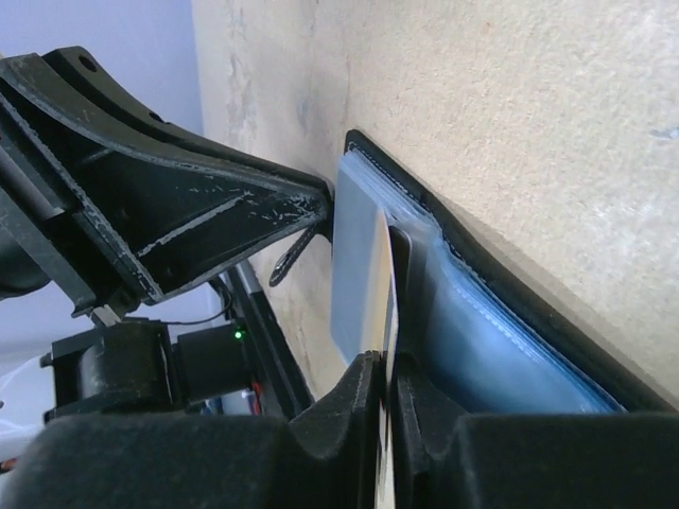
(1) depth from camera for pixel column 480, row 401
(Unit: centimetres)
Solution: 12.0
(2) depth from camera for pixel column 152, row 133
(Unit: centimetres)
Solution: 19.5
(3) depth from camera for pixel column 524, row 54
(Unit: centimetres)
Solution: 9.7
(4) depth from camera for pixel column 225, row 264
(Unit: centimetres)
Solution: 20.5
